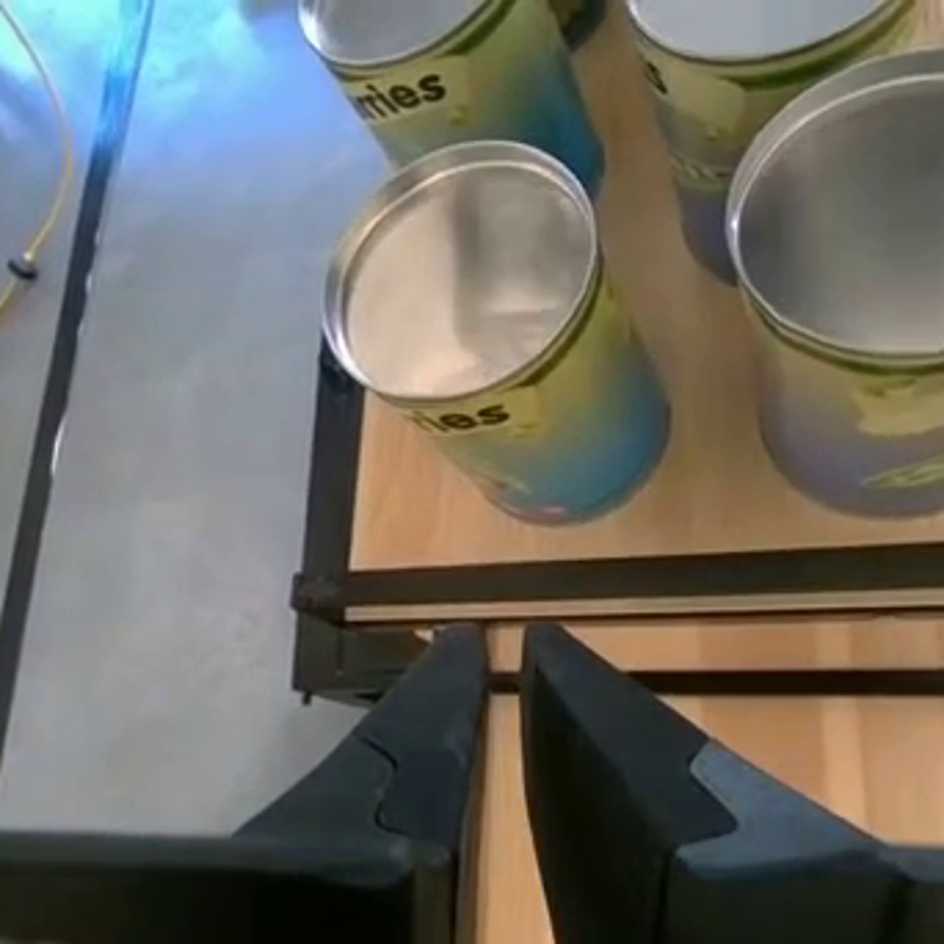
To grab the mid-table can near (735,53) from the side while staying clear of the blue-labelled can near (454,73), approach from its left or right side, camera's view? right
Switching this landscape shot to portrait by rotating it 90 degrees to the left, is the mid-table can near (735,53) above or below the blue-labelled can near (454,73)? above
